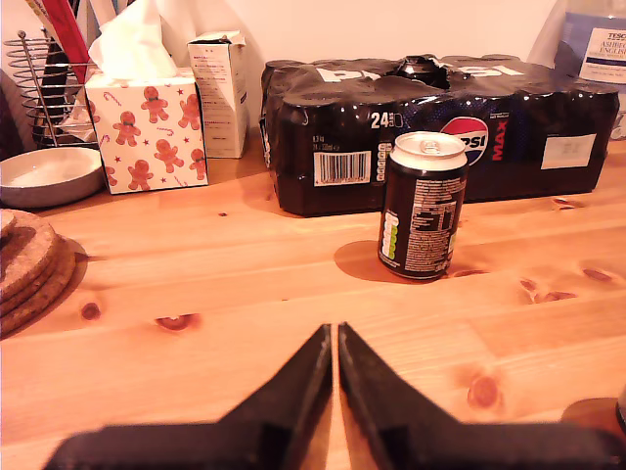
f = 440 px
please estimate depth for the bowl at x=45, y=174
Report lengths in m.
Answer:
0.537 m
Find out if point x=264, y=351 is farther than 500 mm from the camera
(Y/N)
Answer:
N
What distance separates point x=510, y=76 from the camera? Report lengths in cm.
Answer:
54.1 cm
